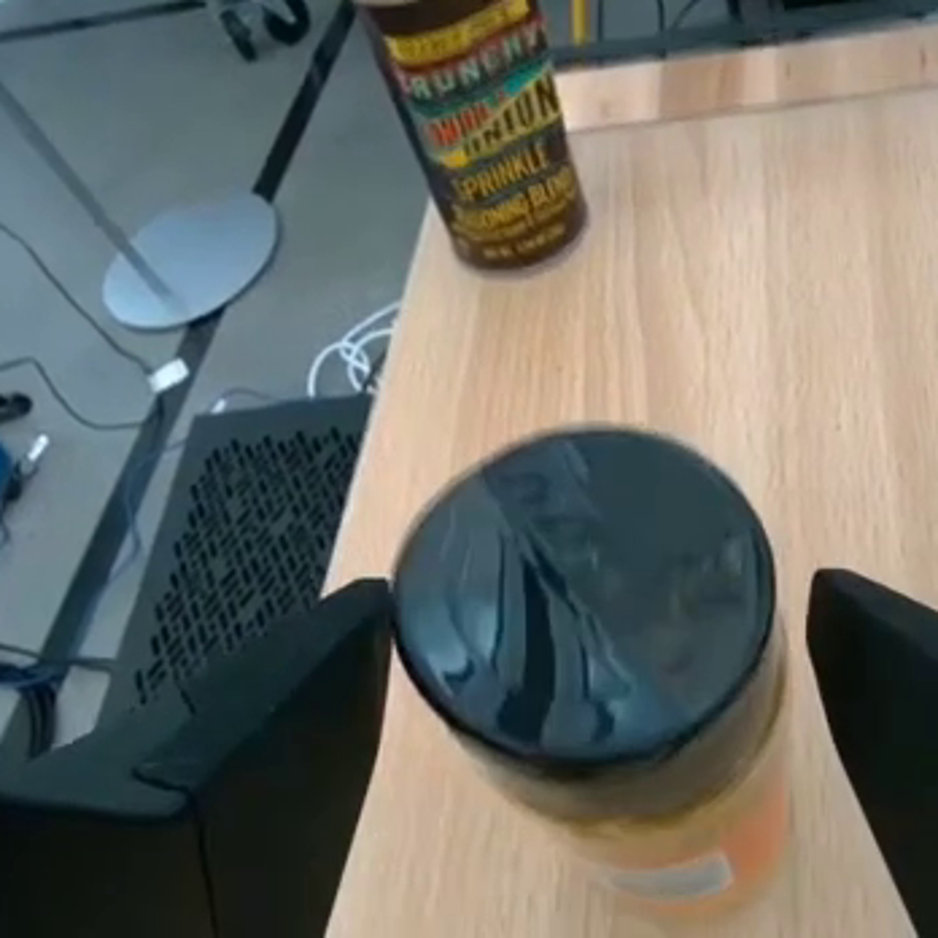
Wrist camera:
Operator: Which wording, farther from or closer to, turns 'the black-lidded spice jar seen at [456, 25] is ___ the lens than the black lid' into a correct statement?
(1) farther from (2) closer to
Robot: 1
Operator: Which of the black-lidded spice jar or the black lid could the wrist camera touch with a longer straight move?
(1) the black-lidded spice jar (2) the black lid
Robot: 1
